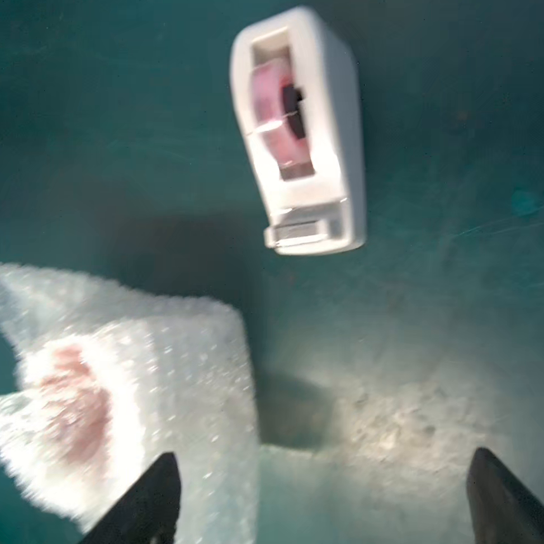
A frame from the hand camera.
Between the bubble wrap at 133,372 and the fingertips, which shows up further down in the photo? In the photo, the fingertips appear further down.
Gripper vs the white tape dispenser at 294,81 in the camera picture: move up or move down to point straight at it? As shown by the wrist cam, the gripper reaches the white tape dispenser at 294,81 in aim by moving up.
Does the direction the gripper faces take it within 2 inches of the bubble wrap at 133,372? No.
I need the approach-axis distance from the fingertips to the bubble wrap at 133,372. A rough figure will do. The along-axis distance from the fingertips to the bubble wrap at 133,372 works out to 3 inches.
